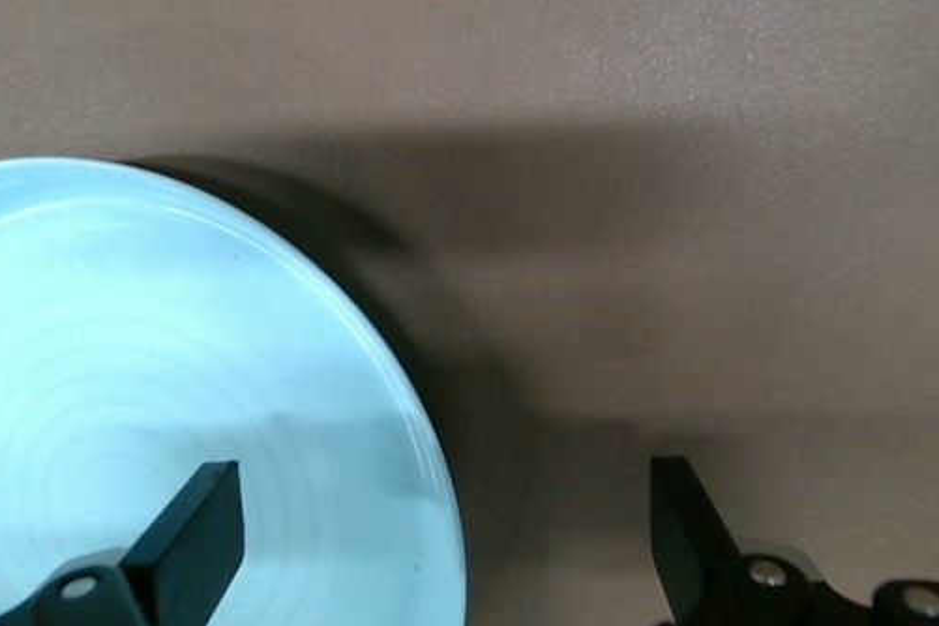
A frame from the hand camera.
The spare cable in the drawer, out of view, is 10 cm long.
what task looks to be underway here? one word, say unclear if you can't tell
Unclear
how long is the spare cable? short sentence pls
The spare cable is 10 cm long.
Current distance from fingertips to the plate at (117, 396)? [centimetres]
8.9 centimetres
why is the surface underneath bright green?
It isn't green, the surface is a plain brown.
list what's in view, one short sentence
There's a pale blue plate, a brown surface with shadows on it, and two black gripper fingers with screws.
